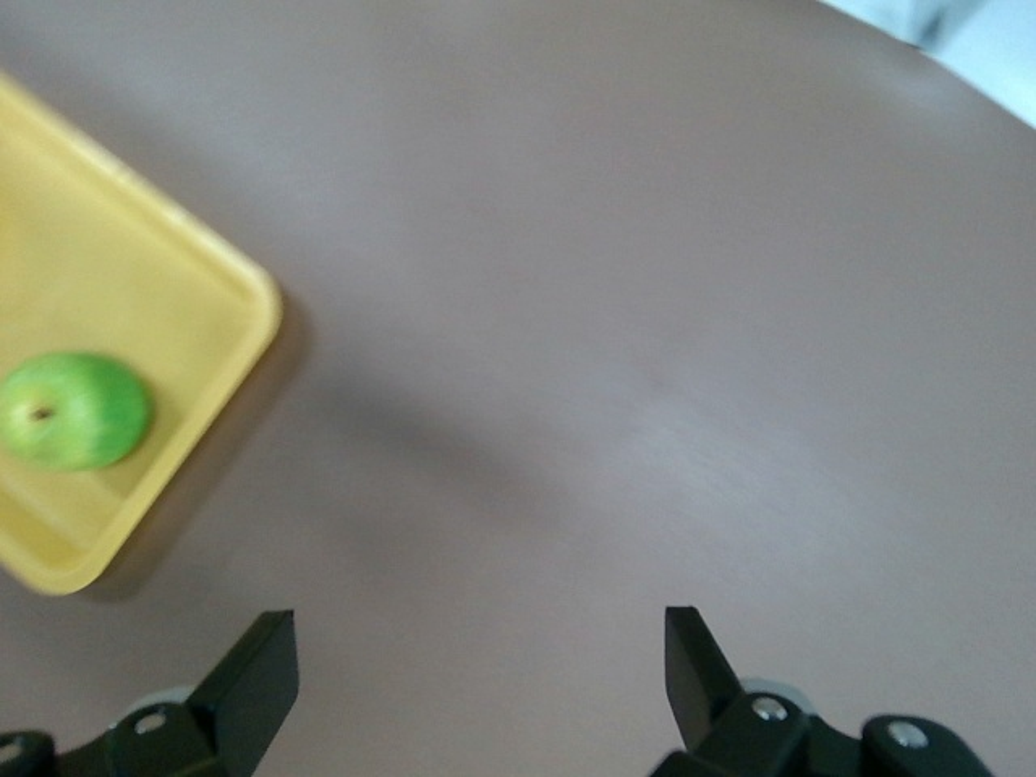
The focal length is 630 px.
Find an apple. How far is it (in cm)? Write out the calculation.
Position in the image: (73, 413)
Edge pixels: (76, 353), (76, 470)
Apparent span = 470 - 353 = 117 px
Actual span: about 7.4 cm
Depth = focal length * actual span / apparent span = 630 * 7.4 / 117 = 39.8 cm
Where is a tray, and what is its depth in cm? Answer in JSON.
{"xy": [164, 275], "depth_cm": 45.0}
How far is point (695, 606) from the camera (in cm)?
42.2
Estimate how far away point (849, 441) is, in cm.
41.1
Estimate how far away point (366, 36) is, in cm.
45.1
